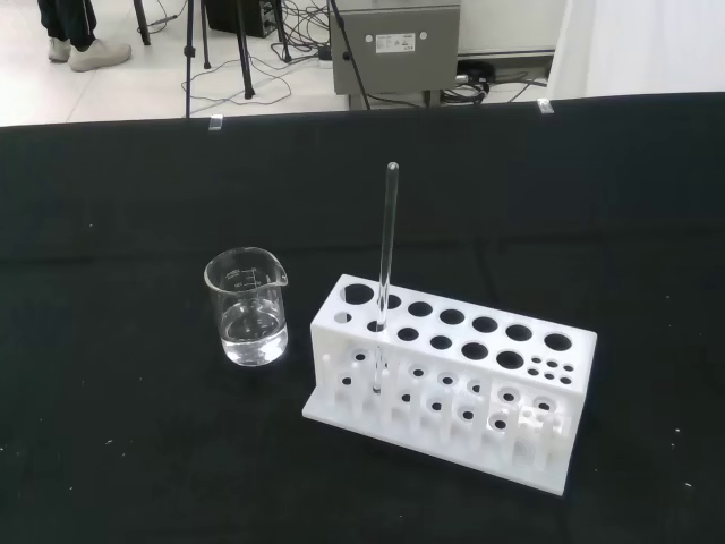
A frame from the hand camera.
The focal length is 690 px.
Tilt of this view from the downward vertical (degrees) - 50°
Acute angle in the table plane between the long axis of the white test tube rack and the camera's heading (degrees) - 67°
